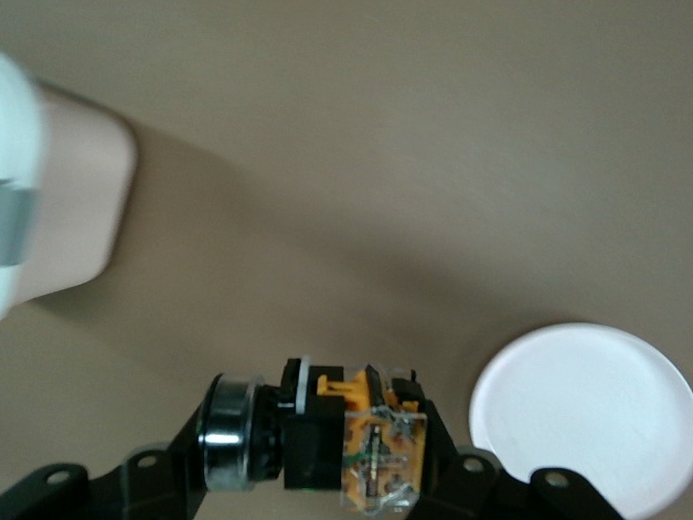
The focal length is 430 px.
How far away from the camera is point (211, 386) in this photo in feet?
0.436

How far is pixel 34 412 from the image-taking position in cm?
54.7

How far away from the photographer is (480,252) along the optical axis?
39.8 cm

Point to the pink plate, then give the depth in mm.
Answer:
(590,415), 383 mm

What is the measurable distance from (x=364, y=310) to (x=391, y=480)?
12.11 inches

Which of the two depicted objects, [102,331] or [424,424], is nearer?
[424,424]

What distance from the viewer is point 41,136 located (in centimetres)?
33.5

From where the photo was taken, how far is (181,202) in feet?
1.538

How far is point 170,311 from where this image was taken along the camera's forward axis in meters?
0.484

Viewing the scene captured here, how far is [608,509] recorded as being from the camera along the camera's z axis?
0.311ft

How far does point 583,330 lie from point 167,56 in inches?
19.51

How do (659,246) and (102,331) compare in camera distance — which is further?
(102,331)

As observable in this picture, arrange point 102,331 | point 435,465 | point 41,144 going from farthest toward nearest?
point 102,331 → point 41,144 → point 435,465

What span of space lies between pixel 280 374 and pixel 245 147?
0.243 m

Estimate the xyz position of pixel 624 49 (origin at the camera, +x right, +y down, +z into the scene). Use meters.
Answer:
(0.234, -0.177, 0.355)

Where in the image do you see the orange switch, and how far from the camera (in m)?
[364,443], 0.120 m

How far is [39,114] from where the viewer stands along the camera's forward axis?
330mm

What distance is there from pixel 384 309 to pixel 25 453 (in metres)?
0.517

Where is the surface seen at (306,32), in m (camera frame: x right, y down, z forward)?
(-0.040, -0.224, 0.419)
